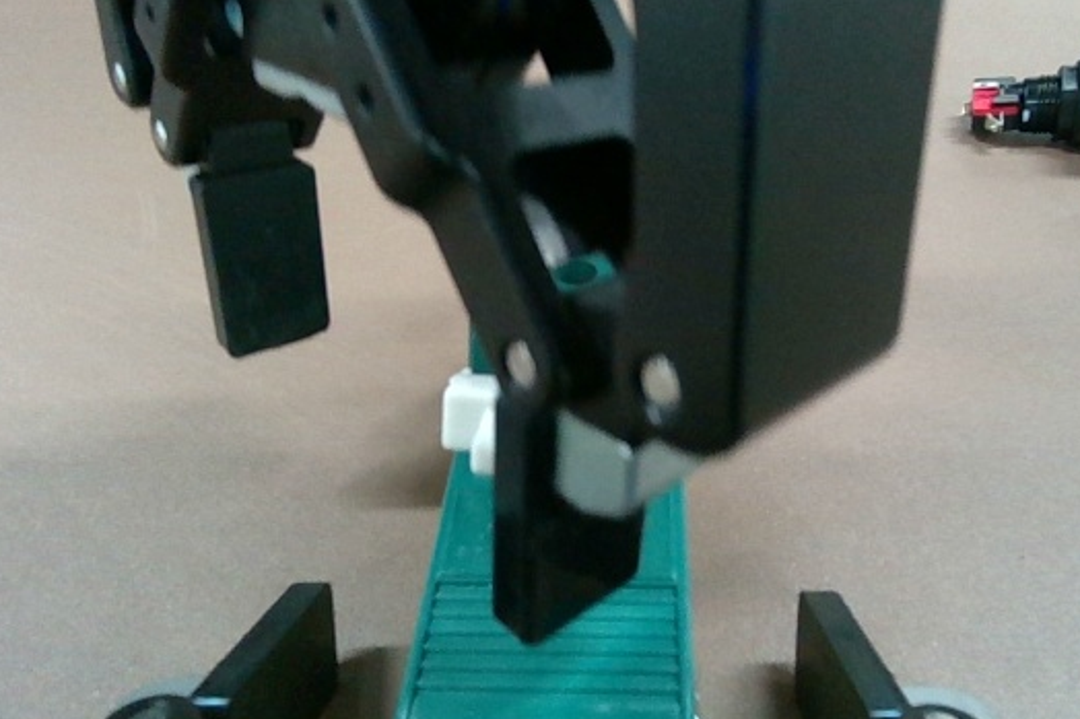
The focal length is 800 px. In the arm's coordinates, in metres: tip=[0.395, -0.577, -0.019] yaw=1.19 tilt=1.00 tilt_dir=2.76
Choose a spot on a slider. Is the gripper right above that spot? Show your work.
Slider: at (470, 417)
Spot straight below the gripper: (568, 636)
Gap right in the image ≈ -0.012 m
Gap up in the image ≈ 0.001 m
Image right, in the arm's axes = (cos(yaw), sin(yaw)) = (cos(1.19), sin(1.19)) = (0.372, 0.928)
Image up, in the arm's axes = (-sin(yaw), cos(yaw)) = (-0.928, 0.372)
Move = gap right × image right + gap up × image up = -0.012 × (0.372, 0.928) + 0.001 × (-0.928, 0.372) = (-0.005, -0.011) m
Goal = tip + move = (0.395, -0.577) + (-0.005, -0.011) = (0.390, -0.588) m
Distance to move = √((-0.005)² + (-0.011)²) = 0.012 m
Lined up (within 0.02 m)? 0.012 < 0.02, so yes
